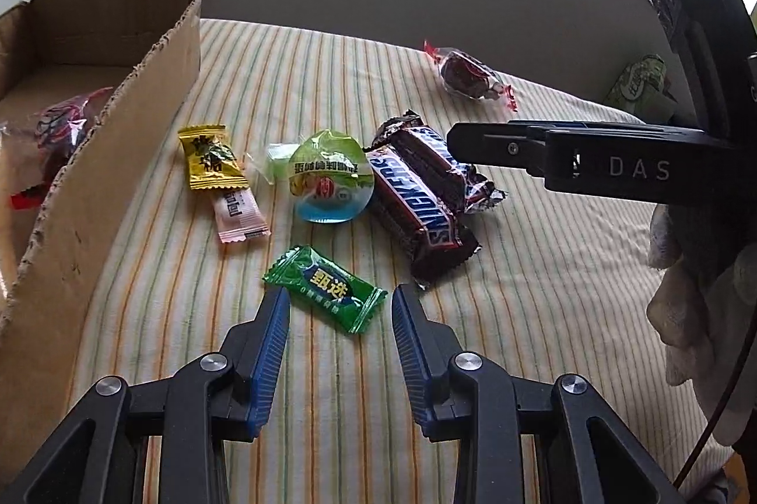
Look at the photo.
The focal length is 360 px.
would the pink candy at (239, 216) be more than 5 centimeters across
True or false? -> false
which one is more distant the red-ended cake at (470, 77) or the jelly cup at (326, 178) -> red-ended cake
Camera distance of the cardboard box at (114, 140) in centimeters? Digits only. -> 11.1
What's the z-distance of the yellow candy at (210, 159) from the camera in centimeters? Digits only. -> 16.6
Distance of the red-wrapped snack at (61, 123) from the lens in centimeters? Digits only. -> 12.4
